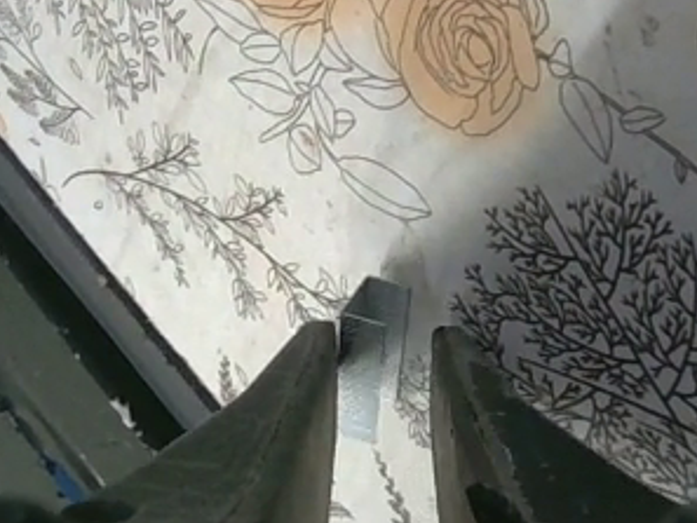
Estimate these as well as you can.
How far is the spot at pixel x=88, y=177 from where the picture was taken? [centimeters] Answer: approximately 22.4 cm
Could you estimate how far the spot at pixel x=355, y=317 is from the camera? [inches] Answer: approximately 6.4 in
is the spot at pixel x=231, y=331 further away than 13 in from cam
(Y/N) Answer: N
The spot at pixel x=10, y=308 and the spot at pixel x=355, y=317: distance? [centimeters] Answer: approximately 16.4 cm
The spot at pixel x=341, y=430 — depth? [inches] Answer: approximately 7.1 in
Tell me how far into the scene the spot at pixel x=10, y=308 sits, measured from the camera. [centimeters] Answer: approximately 28.9 cm
